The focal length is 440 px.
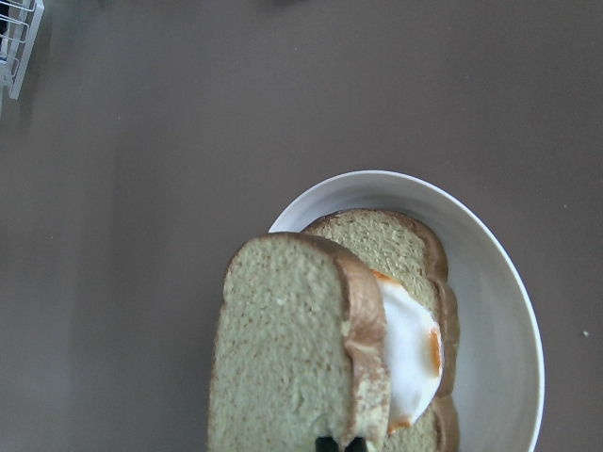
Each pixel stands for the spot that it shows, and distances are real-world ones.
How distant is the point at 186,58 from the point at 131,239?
21.9 cm

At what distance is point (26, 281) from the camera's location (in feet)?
2.719

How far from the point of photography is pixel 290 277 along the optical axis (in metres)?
0.148

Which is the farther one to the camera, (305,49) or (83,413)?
(83,413)

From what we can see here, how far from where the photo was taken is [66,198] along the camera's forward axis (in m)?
0.702

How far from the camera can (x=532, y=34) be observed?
22.0 cm

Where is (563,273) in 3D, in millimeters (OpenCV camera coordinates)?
(121, 23, 202)

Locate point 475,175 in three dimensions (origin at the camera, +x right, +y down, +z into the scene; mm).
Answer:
(93, -26, 235)

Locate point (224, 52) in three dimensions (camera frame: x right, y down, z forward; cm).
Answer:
(-7.4, -16.4, 41.4)

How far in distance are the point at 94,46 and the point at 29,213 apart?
380mm

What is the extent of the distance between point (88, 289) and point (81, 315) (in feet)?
0.138

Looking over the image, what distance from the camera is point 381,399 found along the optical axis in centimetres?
12.4

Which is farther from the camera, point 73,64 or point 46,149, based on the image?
point 46,149

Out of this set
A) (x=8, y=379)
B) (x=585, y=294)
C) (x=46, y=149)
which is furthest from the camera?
(x=8, y=379)

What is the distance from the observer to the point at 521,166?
0.219 metres

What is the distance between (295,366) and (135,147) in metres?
0.466

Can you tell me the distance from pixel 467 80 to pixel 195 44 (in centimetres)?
31.1

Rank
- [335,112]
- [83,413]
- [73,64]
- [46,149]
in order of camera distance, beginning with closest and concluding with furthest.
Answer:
[335,112]
[83,413]
[73,64]
[46,149]

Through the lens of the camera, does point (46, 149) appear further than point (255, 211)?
Yes

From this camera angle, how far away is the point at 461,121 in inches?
9.57

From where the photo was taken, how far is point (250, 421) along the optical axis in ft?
0.496

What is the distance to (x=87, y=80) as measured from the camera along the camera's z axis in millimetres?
679

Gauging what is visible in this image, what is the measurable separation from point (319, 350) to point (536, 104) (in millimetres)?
170
